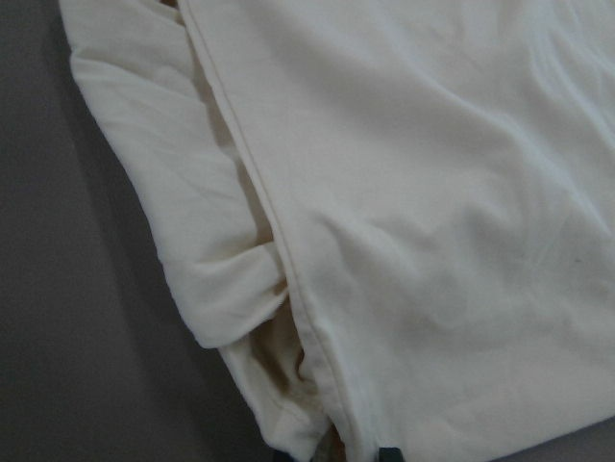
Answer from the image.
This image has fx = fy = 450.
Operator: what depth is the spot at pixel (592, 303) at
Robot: 7.5 inches
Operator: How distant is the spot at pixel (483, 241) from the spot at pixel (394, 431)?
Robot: 3.1 inches
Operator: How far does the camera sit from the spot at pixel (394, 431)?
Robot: 6.2 inches
